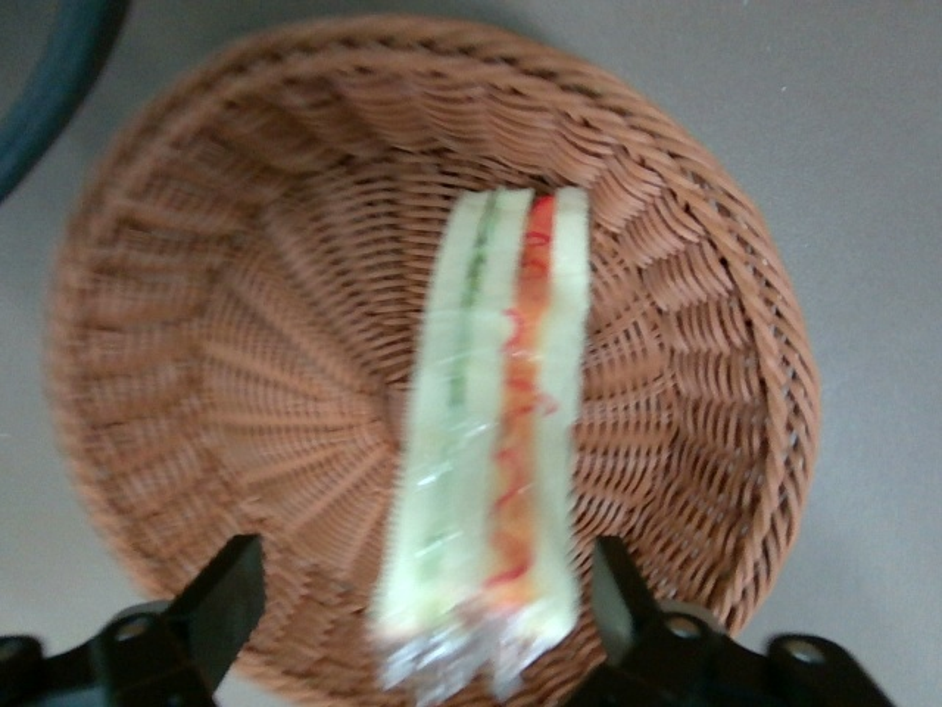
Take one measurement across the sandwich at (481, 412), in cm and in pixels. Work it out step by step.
Physical span ≈ 15.8 cm
Endpoints: (472, 678), (489, 191)
Apparent span = sqrt((489 - 472)^2 + (678 - 191)^2) = 487 px
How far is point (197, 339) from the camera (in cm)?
26.1
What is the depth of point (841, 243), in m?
0.22
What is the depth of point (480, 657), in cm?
15.2
